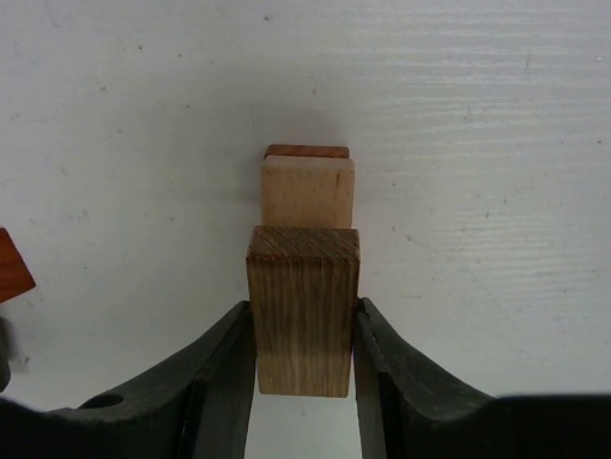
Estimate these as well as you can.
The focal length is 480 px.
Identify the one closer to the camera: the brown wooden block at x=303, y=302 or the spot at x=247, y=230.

the brown wooden block at x=303, y=302

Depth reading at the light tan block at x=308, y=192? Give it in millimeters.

150 mm

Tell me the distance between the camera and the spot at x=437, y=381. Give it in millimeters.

79 mm

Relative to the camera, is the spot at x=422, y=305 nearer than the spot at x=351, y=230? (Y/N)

N

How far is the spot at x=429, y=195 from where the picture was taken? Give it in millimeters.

180 mm

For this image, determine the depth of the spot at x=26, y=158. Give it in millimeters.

185 mm

